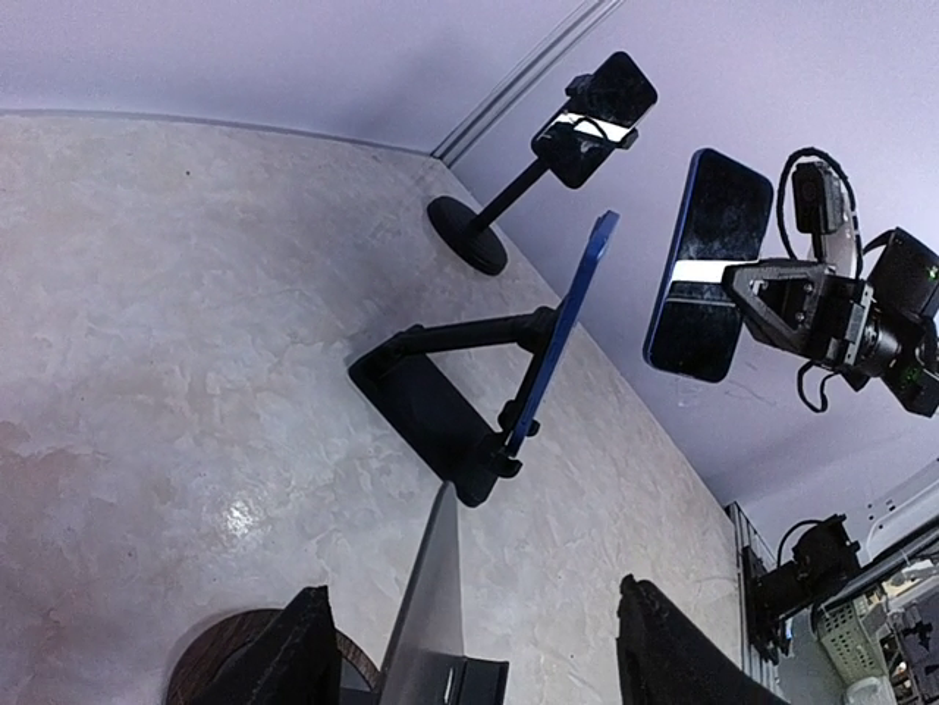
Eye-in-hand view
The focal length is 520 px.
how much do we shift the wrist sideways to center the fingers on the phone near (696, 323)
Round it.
Looks like 6 inches right.

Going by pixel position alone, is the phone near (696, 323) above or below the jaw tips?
In the image, the phone near (696, 323) is above the jaw tips.

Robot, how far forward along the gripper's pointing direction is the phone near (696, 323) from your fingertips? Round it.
Roughly 9 inches.

